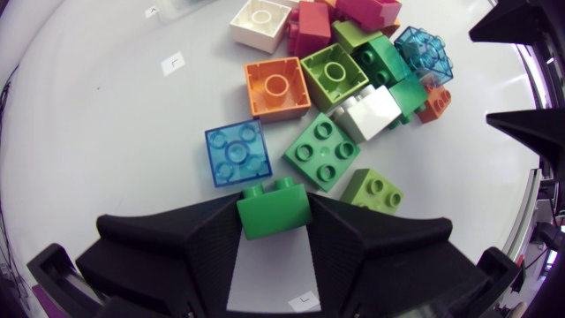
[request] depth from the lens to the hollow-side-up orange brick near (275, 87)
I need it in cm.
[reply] 11.2cm from the camera.
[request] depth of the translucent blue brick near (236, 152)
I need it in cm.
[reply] 10.3cm from the camera.
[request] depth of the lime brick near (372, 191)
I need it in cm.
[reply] 9.9cm from the camera.
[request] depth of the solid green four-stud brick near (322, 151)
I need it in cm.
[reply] 10.4cm from the camera.
